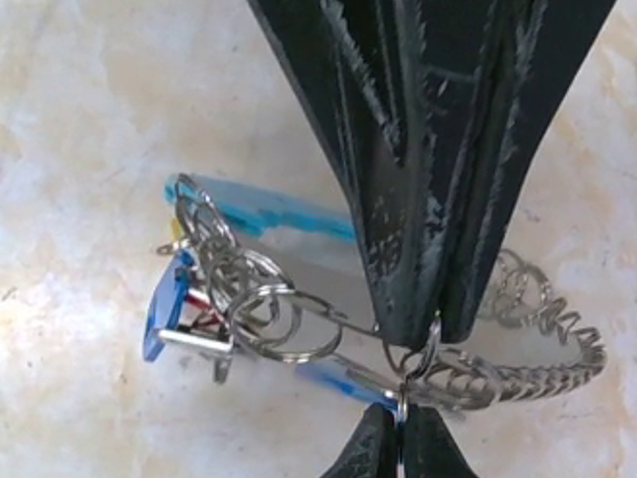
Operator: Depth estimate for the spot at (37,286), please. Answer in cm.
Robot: 27.8 cm
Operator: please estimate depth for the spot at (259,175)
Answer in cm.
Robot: 29.6 cm
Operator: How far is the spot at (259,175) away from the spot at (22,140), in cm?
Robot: 8.2 cm
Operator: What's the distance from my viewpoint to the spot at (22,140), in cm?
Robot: 28.6 cm
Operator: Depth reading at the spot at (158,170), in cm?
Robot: 29.1 cm
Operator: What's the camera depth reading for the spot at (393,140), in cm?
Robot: 12.1 cm
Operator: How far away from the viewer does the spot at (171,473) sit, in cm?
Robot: 27.4 cm
